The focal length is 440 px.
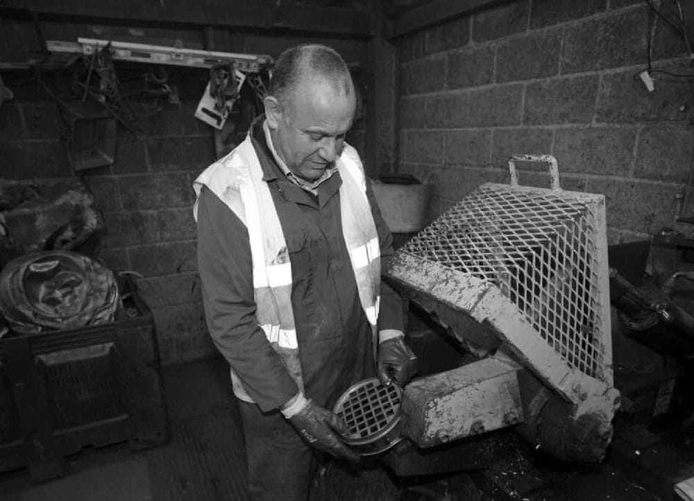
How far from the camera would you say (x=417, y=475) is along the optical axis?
135 centimetres

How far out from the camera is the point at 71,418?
2.06 m

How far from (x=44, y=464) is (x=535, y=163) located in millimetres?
2710

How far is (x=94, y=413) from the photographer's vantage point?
2.09 m

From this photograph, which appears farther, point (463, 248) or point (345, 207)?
point (345, 207)

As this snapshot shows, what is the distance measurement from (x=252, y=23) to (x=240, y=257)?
2.09 metres

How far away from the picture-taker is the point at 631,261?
5.34 feet

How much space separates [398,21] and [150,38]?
154cm

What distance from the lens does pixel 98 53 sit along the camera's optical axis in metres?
2.26

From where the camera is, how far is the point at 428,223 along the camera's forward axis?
8.95 ft

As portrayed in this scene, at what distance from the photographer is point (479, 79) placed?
239cm

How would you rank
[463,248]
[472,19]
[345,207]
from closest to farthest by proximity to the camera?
[463,248] < [345,207] < [472,19]

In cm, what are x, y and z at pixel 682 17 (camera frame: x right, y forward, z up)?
(113, 149, 79)

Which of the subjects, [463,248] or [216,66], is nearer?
[463,248]

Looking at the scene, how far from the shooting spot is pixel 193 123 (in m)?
2.80

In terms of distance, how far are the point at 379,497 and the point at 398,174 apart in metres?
1.77

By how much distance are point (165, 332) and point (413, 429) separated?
245 cm

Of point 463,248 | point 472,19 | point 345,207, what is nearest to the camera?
point 463,248

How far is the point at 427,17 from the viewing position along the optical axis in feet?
8.60

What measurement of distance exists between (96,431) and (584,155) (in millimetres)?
2545

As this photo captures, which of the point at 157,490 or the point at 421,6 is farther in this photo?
the point at 421,6

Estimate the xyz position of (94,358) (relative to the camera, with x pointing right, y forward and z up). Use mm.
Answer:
(-1153, 2025, -493)

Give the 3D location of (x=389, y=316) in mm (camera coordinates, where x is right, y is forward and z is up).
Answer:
(145, 1509, -226)
